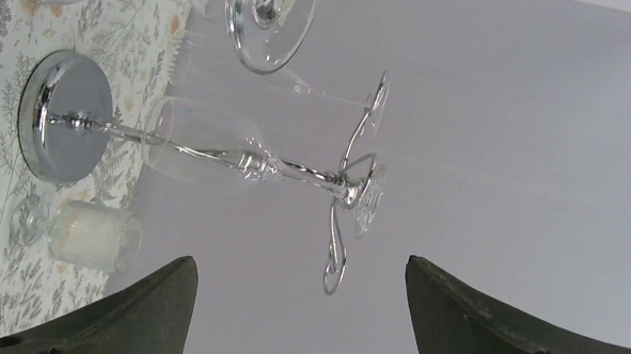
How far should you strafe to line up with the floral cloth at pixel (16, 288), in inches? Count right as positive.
-12.4

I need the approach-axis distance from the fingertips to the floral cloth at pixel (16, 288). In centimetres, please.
14.4

